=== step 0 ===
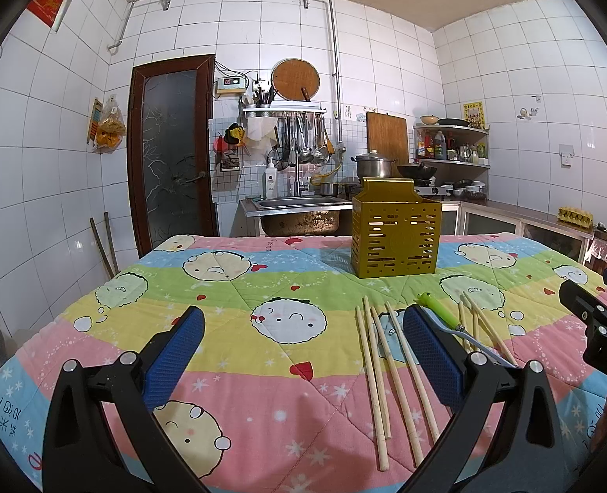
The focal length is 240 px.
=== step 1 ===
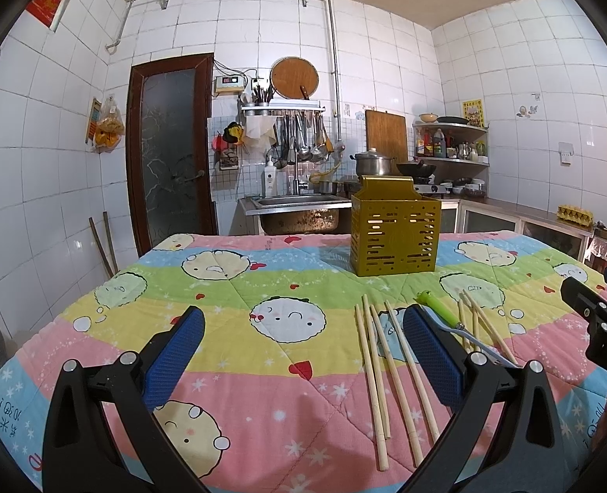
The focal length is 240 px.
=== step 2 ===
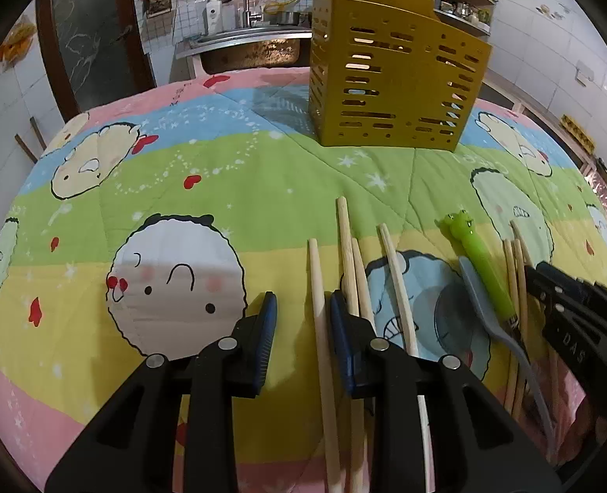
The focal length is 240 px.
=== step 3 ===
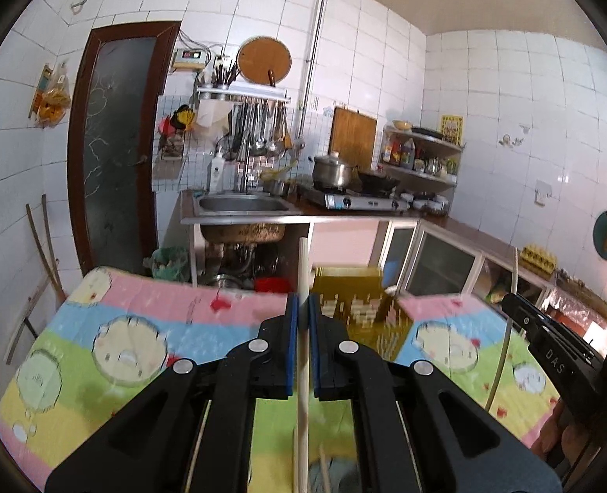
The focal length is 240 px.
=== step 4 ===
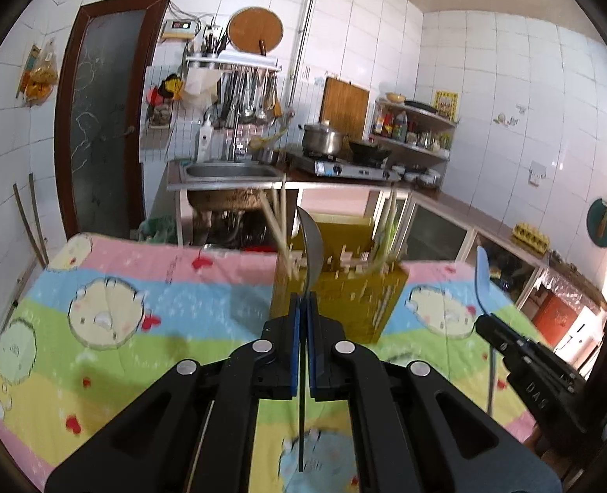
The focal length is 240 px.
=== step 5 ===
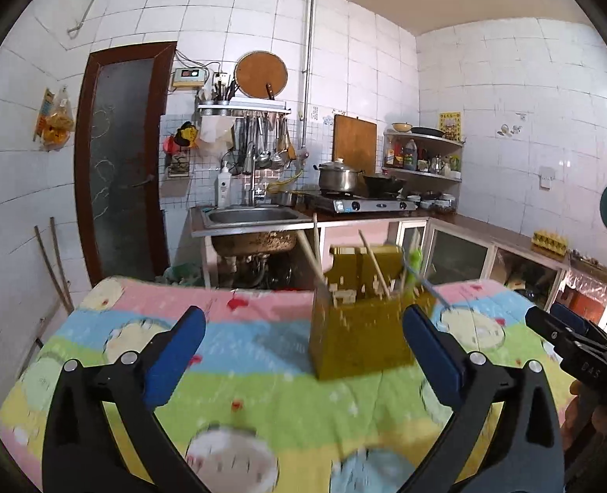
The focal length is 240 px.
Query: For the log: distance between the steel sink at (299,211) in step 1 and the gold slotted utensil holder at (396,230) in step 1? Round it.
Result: Approximately 90 cm
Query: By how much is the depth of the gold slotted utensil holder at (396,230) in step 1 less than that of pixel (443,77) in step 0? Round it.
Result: 143 cm
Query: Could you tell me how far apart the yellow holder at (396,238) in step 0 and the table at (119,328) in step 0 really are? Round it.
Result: Approximately 44 cm
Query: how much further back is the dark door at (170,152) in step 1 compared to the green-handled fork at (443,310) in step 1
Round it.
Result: Approximately 114 cm
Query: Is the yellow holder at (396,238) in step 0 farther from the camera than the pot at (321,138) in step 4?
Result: No
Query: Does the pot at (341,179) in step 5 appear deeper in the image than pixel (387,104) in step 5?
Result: No
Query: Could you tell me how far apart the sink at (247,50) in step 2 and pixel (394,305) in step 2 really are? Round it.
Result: Approximately 104 cm
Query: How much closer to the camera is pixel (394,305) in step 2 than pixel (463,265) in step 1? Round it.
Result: 28 cm
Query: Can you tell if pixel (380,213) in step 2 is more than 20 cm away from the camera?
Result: No
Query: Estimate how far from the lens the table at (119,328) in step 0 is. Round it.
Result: Approximately 23 cm
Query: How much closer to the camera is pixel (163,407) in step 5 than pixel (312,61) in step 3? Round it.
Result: 111 cm
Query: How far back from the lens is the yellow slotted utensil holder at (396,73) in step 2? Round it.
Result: Approximately 14 cm
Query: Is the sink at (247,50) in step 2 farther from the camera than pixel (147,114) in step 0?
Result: No
